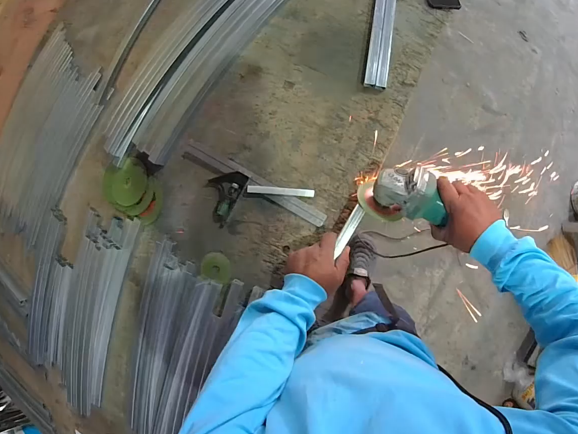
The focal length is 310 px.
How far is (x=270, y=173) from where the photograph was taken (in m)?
0.57

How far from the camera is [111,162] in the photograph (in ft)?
2.01

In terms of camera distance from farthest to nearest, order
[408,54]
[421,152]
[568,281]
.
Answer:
[421,152], [408,54], [568,281]

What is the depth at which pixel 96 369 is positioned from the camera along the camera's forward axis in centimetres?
59.1

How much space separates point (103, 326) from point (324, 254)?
535 mm

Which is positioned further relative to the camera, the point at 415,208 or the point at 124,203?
the point at 124,203

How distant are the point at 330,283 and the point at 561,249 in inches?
53.76

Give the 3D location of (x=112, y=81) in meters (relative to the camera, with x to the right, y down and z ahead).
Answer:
(-0.419, -0.315, 0.586)

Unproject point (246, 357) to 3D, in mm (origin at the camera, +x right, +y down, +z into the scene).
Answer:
(-57, 175, 360)

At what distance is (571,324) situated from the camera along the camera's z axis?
0.24 m

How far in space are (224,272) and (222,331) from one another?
117mm

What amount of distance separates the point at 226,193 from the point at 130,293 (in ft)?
1.03

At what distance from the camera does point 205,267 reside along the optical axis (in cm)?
58.0

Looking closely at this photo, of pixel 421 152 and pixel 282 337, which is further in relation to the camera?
pixel 421 152

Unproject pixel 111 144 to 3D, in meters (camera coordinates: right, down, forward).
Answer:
(-0.389, -0.159, 0.579)

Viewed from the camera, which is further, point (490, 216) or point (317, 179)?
point (317, 179)

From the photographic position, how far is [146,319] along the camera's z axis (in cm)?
58.3

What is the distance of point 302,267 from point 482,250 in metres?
0.28

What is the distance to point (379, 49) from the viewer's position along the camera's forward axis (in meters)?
0.52

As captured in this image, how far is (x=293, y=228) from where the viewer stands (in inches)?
22.19

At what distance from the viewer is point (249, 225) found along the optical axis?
1.883 feet

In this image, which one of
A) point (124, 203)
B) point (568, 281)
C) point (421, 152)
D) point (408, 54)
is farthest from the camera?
point (421, 152)

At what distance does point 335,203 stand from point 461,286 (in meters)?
0.94
